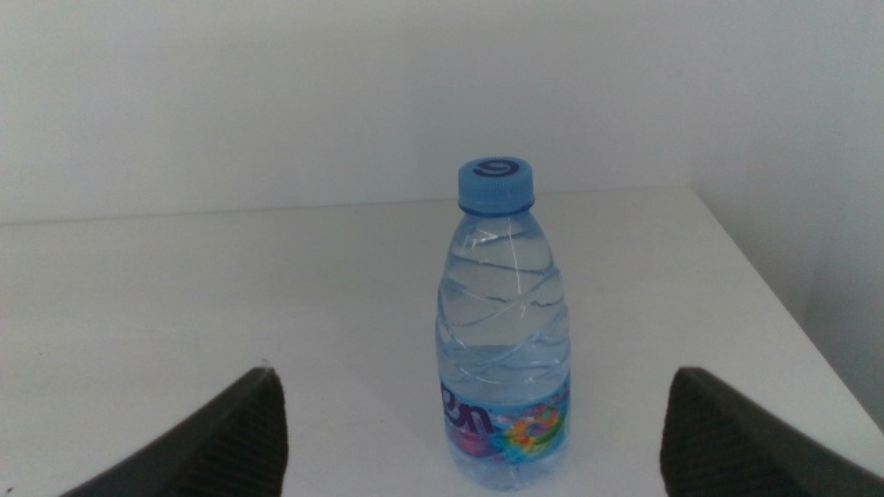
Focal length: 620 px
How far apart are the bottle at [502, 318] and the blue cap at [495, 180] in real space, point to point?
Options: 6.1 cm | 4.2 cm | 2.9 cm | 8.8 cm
6.1 cm
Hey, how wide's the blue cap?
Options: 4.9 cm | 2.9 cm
2.9 cm
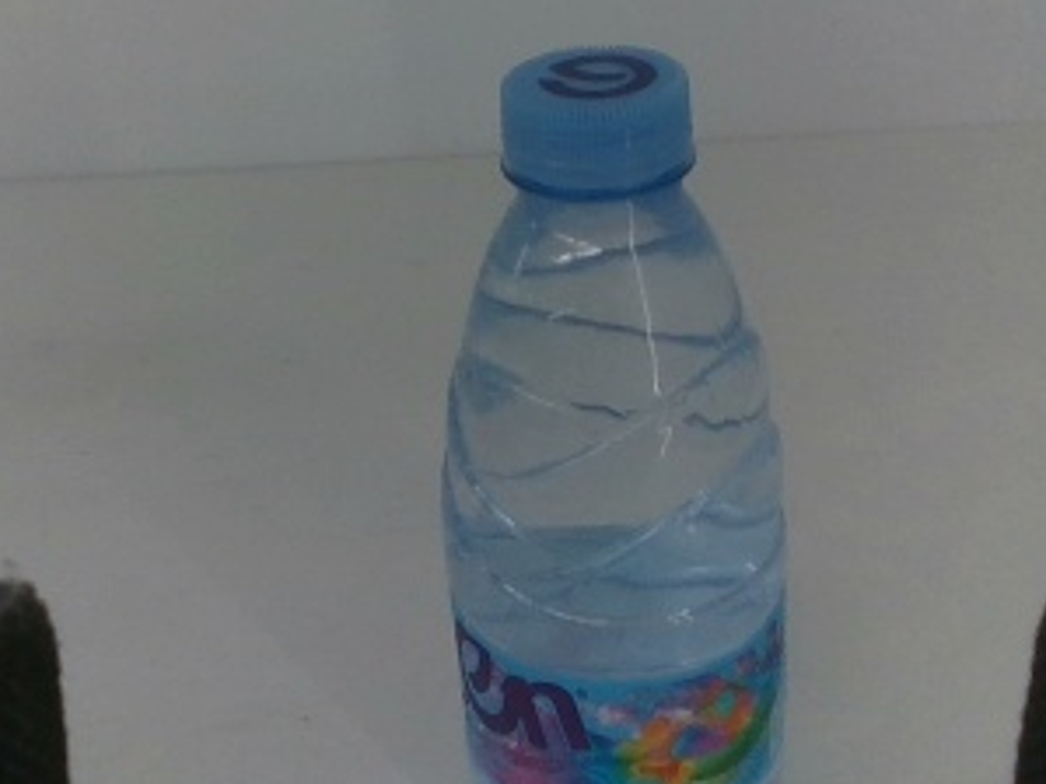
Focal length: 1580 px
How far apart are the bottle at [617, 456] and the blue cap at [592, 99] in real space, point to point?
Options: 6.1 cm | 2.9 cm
6.1 cm
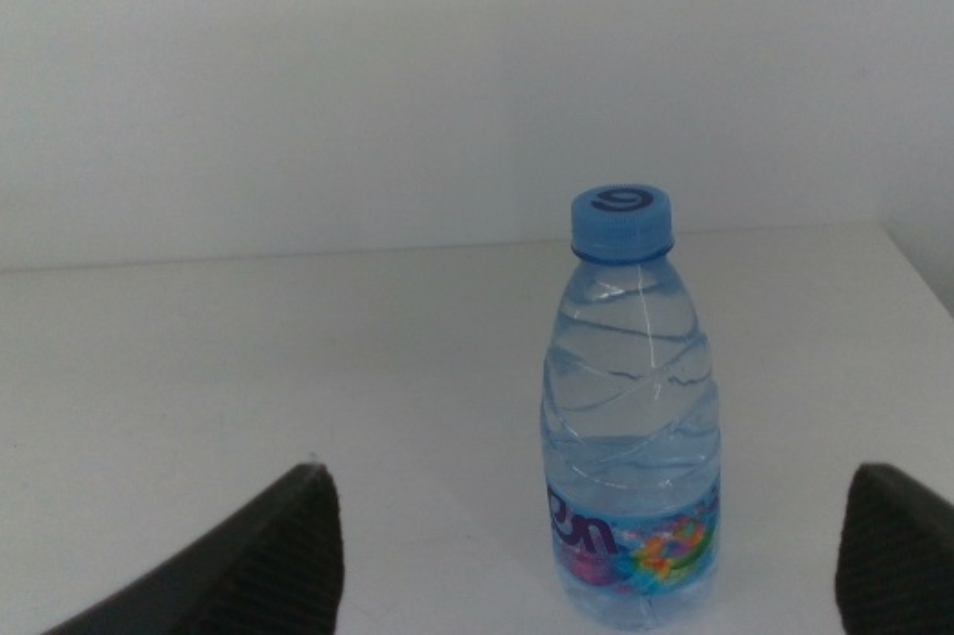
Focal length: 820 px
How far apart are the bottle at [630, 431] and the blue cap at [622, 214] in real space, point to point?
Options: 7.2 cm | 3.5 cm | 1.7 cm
7.2 cm
